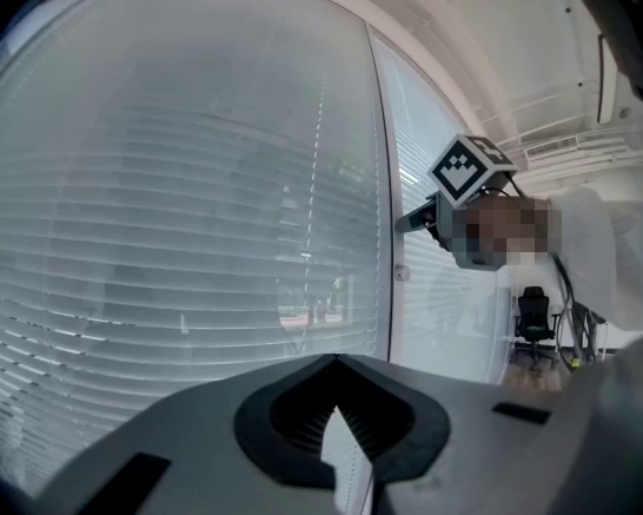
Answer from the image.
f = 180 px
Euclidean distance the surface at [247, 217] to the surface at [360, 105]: 414 millimeters.
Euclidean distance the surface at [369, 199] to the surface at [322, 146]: 137 millimeters.
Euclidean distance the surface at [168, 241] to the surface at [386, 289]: 357 millimeters.
